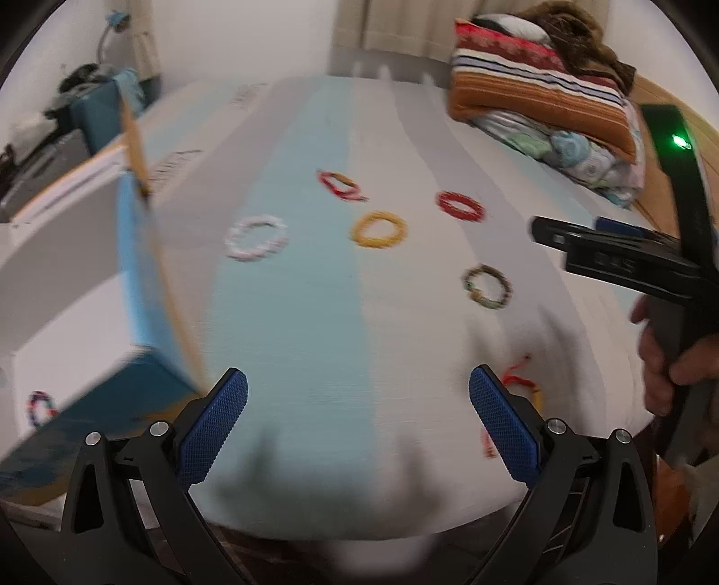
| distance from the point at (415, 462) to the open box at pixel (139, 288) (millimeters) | 222 |
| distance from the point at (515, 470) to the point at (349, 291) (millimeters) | 225 |
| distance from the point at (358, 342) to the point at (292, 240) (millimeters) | 145 |
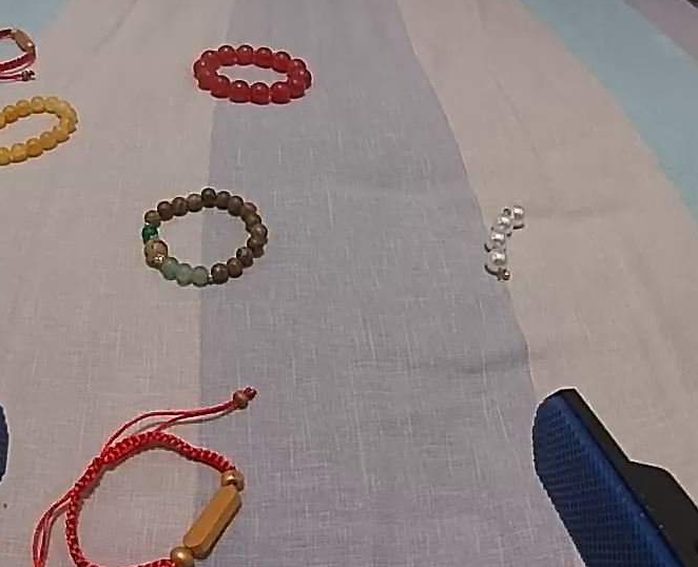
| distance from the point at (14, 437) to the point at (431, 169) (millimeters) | 265 |
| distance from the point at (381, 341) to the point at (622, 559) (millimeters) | 208 |
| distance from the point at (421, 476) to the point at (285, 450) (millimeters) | 54 |
